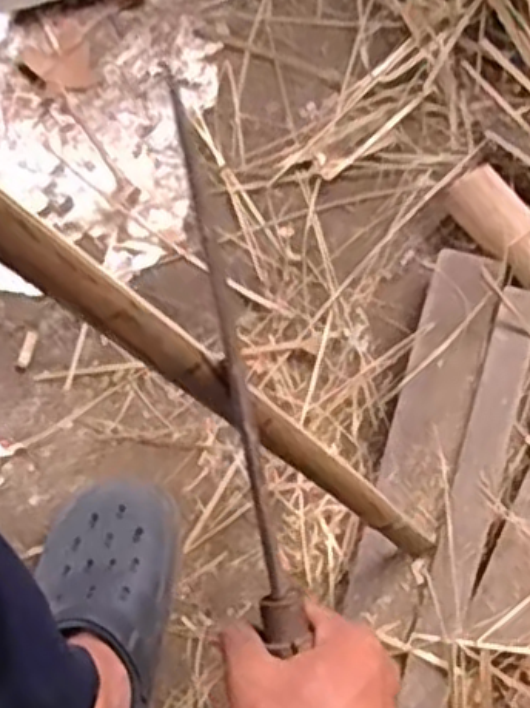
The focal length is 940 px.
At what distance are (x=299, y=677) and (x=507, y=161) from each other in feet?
2.104

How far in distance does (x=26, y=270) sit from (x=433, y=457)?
0.497 meters

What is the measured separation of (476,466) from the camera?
2.514ft

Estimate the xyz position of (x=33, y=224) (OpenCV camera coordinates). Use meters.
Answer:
(-0.076, -0.041, 0.336)

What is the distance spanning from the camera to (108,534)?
783mm

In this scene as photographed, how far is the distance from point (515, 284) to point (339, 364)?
0.573ft

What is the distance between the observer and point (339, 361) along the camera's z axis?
0.890 m

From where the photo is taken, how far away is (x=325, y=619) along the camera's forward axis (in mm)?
438

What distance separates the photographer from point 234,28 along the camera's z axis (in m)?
1.002

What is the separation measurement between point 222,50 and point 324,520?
47.5 centimetres

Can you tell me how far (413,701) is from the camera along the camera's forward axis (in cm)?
70.1

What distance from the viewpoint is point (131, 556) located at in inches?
30.27

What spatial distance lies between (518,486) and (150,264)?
1.328 feet

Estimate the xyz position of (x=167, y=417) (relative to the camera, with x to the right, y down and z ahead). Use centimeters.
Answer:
(-9.2, 6.2, 90.7)

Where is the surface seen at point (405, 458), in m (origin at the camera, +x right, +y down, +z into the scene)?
(0.120, 0.089, 0.793)

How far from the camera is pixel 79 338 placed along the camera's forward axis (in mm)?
926

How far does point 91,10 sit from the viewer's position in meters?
1.027
